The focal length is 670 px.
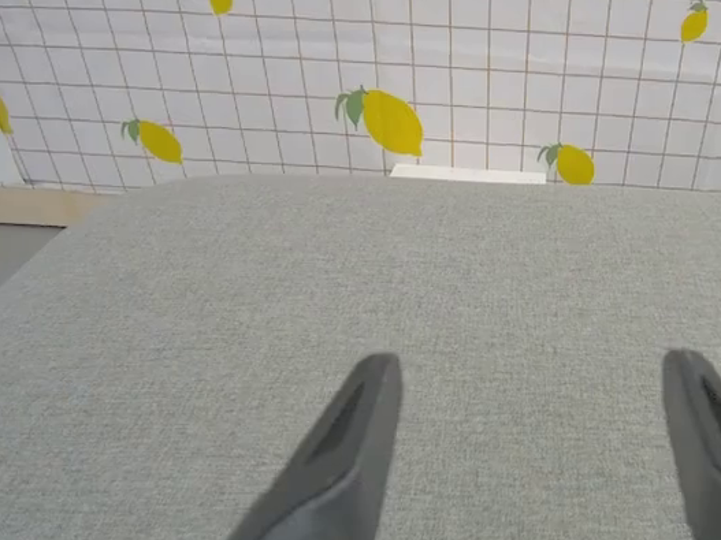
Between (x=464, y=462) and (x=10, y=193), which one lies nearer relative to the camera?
(x=464, y=462)

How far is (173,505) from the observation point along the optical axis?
0.773 feet

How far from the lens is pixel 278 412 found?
0.866 ft

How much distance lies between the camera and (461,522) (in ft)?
0.69

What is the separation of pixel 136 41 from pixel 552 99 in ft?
1.70

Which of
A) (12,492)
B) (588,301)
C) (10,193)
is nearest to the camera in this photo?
(12,492)

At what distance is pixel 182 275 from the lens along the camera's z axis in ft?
1.18

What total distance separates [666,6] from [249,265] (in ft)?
2.08

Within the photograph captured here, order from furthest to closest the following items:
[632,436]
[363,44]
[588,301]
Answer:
[363,44]
[588,301]
[632,436]

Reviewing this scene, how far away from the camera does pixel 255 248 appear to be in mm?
375

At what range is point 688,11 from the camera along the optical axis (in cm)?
74.0

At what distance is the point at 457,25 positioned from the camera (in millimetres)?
819

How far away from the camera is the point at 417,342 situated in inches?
11.29

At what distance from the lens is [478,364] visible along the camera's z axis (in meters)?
0.27

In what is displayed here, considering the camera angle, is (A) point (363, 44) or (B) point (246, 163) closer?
(A) point (363, 44)

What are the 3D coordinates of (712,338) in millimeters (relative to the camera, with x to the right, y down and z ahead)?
(148, 28, 266)

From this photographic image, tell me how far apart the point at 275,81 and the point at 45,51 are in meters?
0.29

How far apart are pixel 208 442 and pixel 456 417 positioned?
0.09 metres

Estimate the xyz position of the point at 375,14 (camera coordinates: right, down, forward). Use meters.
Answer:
(0.020, -0.301, 0.838)

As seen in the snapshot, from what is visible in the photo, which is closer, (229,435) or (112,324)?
(229,435)

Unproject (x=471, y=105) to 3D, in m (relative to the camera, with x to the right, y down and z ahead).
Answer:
(0.139, -0.208, 0.866)

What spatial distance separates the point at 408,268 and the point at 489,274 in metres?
0.04

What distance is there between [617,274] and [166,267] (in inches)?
8.91
